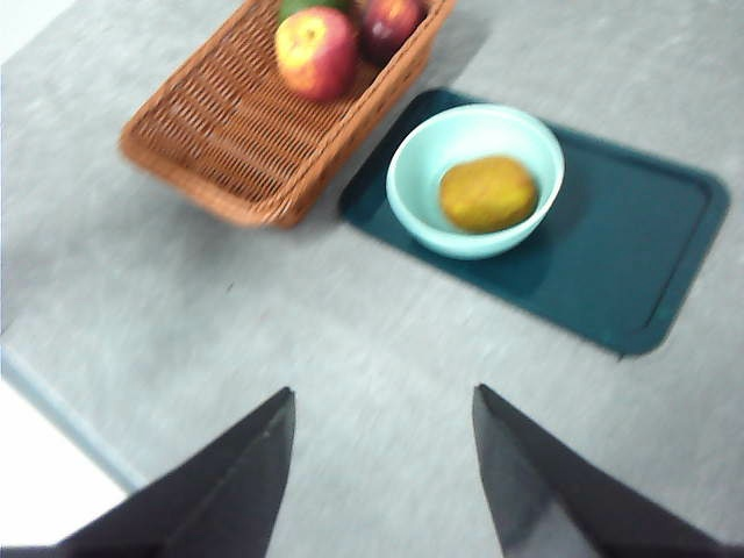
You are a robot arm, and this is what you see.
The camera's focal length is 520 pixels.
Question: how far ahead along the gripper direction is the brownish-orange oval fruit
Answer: 26.5 centimeters.

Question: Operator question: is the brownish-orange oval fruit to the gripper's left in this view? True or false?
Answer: False.

